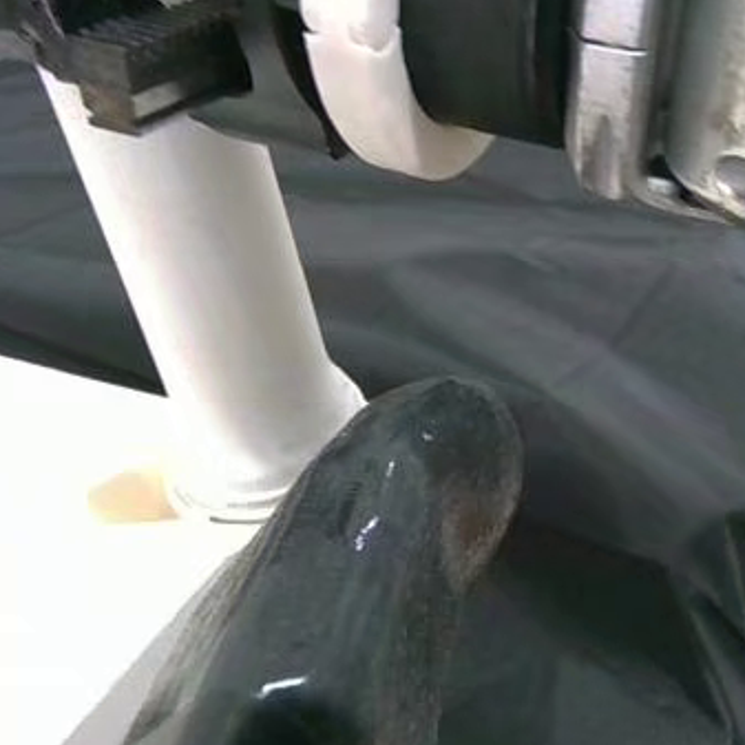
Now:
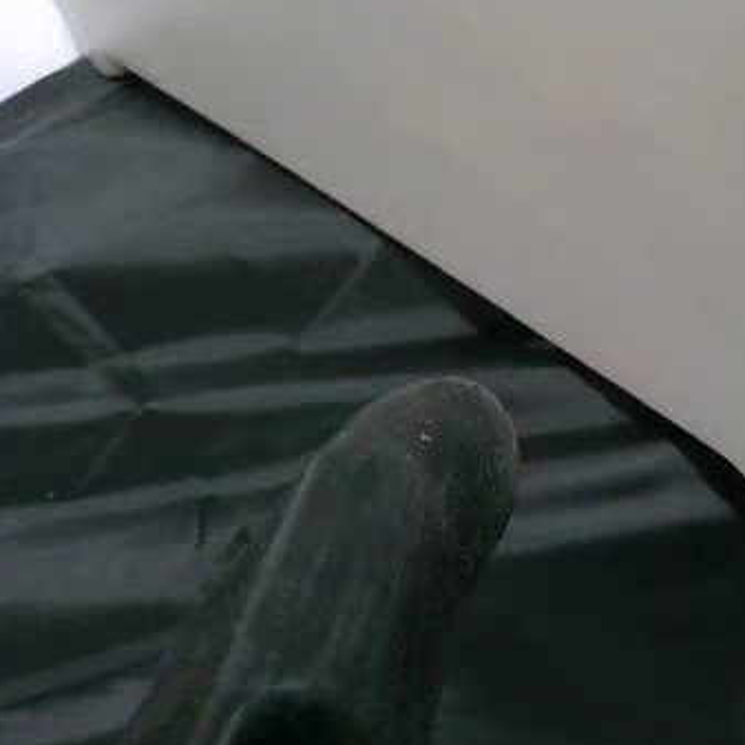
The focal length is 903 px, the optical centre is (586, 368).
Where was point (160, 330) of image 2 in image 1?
out of view
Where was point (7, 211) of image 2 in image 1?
out of view
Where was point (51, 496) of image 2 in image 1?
out of view
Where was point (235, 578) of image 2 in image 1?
on the gripper
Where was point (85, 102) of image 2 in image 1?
out of view
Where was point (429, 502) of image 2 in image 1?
on the gripper
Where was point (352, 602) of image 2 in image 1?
on the gripper
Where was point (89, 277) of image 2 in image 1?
out of view
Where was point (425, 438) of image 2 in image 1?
on the gripper
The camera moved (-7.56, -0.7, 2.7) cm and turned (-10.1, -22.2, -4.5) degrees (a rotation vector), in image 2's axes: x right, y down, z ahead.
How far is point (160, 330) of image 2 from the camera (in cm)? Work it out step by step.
Same point in image 1: out of view, so can't triangulate
Depth by eye ~ 31.7 cm
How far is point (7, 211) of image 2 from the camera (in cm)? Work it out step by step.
Same point in image 1: out of view, so can't triangulate
Depth by eye ~ 39.1 cm
